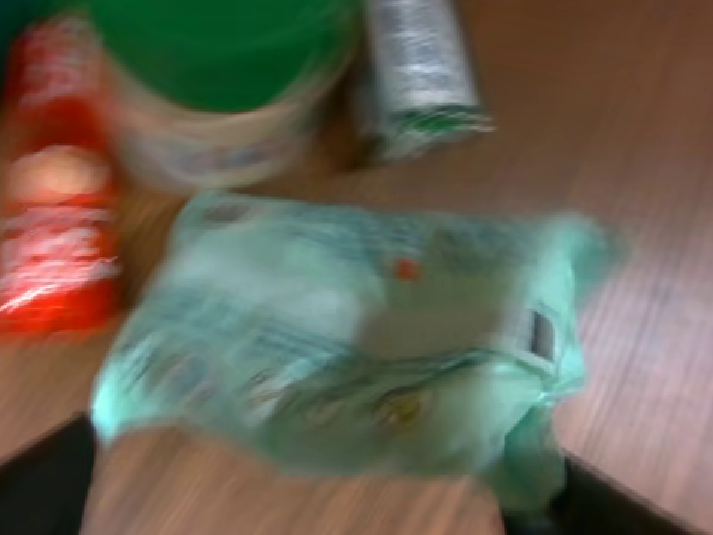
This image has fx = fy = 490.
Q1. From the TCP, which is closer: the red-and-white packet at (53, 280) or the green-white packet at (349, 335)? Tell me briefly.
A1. The green-white packet is nearest.

